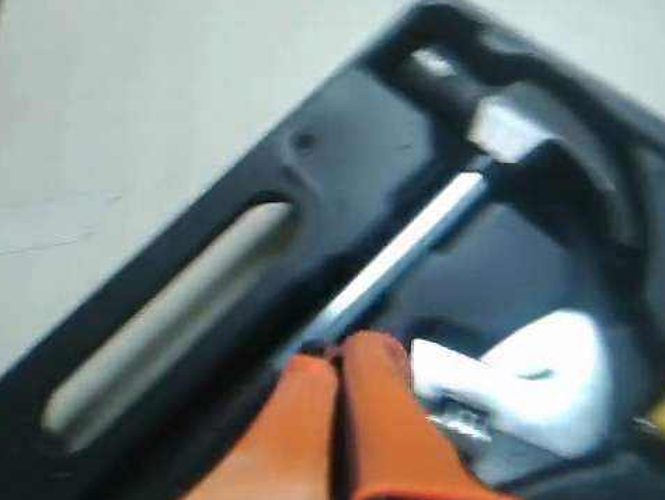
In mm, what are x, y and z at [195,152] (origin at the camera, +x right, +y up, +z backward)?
(-53, 38, -267)

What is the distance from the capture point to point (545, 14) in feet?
0.85

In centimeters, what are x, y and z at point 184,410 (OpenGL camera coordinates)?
(-4.2, -4.6, -20.3)

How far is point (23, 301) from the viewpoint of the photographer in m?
0.26

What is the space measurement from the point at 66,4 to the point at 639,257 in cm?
26.8

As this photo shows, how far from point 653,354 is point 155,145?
19.1cm

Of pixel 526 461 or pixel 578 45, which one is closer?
pixel 526 461

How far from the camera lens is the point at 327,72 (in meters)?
0.27

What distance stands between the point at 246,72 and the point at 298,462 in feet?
0.73

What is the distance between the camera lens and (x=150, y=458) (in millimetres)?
202

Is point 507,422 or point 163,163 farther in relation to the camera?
point 163,163

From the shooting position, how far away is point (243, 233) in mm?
247

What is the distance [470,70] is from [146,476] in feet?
0.52

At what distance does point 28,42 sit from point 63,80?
33mm

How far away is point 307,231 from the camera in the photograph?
213 millimetres

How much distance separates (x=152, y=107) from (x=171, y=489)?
0.15 m

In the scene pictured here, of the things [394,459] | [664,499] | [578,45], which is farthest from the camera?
[578,45]

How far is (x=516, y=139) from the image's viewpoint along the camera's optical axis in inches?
8.42

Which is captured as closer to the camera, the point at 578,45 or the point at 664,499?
the point at 664,499

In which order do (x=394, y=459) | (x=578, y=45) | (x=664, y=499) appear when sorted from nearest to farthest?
1. (x=394, y=459)
2. (x=664, y=499)
3. (x=578, y=45)

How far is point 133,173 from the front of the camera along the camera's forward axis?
0.882 feet

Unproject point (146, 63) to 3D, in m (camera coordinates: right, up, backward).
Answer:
(-0.079, 0.079, -0.291)

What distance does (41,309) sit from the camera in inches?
9.97
